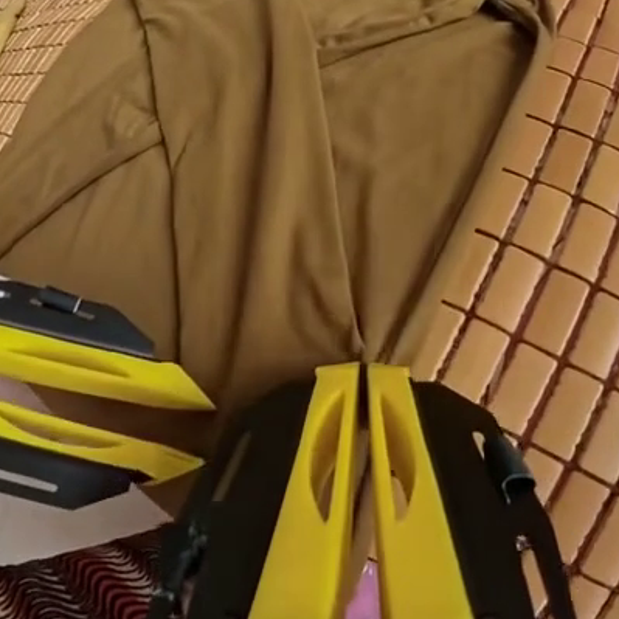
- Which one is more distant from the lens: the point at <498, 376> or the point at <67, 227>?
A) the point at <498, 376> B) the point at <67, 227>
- B)
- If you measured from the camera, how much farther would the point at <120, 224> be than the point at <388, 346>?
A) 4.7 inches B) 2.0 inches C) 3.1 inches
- C)
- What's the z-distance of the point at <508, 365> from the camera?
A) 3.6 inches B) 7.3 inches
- B)
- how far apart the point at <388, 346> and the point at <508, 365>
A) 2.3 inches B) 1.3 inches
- A)
